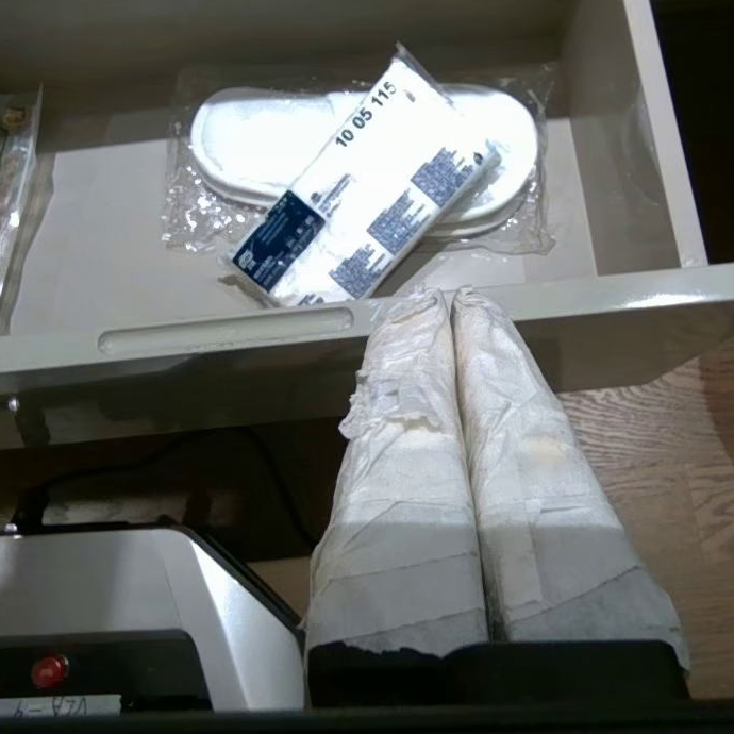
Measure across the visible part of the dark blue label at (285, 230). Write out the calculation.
Real span ≈ 6.4 cm
Opposite edges: (250, 275), (307, 205)
Span in pixels = sqrt((307 - 250)^2 + (275 - 205)^2) = 90 px
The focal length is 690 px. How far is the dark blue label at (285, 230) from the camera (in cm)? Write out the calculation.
Distance = focal length * real span / span in pixels = 690 * 6.4 / 90 = 49.1 cm
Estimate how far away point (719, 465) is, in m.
0.835
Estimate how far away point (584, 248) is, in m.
0.514
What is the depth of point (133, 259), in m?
0.536
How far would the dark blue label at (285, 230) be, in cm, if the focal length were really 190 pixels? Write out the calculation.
Distance = focal length * real span / span in pixels = 190 * 6.4 / 90 = 13.5 cm
